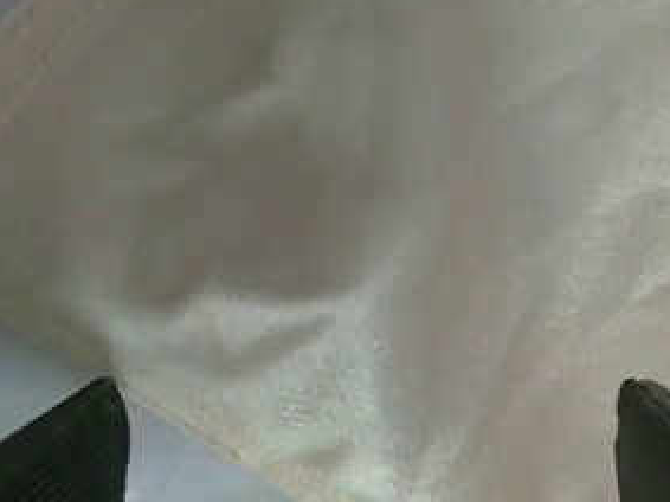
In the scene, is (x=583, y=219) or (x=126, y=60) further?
(x=583, y=219)

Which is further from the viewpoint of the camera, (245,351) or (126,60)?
(245,351)

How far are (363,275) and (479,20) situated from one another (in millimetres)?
41

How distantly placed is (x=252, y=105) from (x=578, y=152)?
0.05 m

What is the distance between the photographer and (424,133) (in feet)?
0.47

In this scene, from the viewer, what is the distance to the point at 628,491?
141mm

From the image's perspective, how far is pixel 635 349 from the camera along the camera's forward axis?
7.17 inches

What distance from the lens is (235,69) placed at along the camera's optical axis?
5.10 inches

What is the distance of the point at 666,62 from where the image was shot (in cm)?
14.8

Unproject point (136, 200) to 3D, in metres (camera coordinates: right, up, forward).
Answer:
(-0.026, 0.007, 0.137)

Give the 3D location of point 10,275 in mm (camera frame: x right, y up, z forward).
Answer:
(-43, -3, 139)

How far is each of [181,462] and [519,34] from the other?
3.45 inches

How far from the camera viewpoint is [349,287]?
153 millimetres

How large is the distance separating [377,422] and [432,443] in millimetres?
13

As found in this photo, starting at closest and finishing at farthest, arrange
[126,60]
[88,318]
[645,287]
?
[126,60] < [88,318] < [645,287]

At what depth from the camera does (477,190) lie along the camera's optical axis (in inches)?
5.92

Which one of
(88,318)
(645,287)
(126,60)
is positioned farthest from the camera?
(645,287)

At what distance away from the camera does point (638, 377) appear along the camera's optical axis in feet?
0.61

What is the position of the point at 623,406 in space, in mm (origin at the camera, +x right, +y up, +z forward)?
(43, -23, 150)

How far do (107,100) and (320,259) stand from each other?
0.04 meters

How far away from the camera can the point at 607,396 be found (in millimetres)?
187

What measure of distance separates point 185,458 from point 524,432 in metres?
0.06

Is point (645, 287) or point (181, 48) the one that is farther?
point (645, 287)
